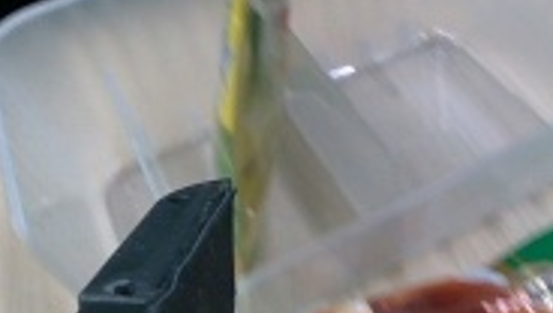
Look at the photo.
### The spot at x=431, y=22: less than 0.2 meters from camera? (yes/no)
no

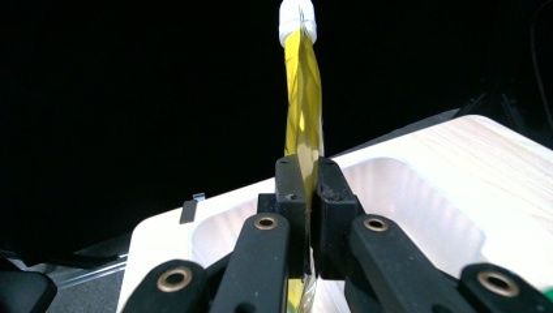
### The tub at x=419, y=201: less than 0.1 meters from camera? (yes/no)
no

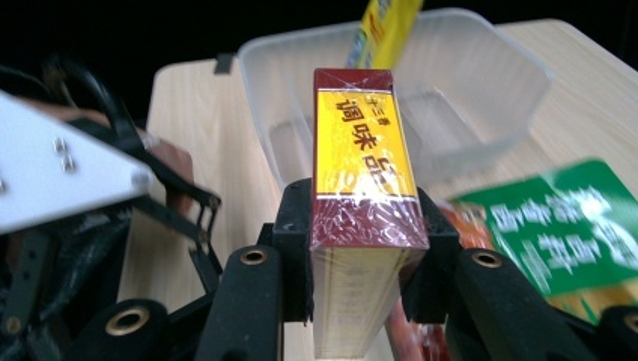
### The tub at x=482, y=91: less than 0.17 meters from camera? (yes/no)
no

